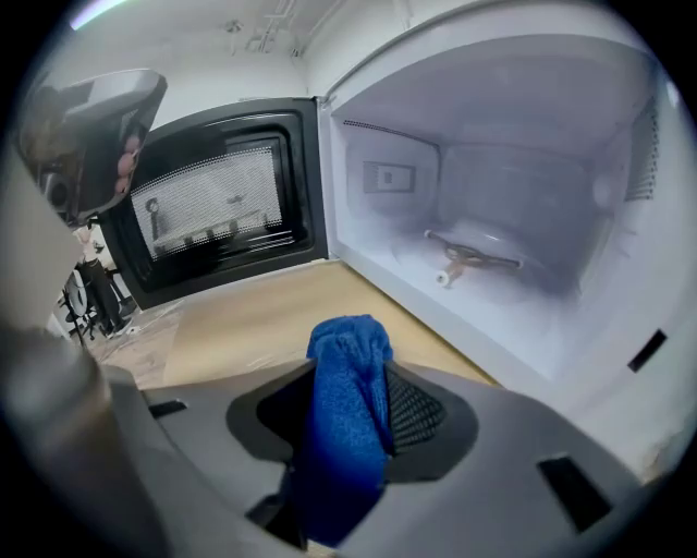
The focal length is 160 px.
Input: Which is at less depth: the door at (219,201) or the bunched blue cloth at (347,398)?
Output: The bunched blue cloth is the nearer one.
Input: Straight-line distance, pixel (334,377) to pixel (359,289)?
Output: 5.5 inches or so.
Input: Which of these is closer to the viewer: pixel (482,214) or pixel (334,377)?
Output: Pixel (334,377) sits closer.
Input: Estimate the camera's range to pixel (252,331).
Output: 6.2 inches.
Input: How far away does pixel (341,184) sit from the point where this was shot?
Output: Approximately 8.4 inches.
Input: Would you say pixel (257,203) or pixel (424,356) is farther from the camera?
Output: Pixel (257,203) is farther.
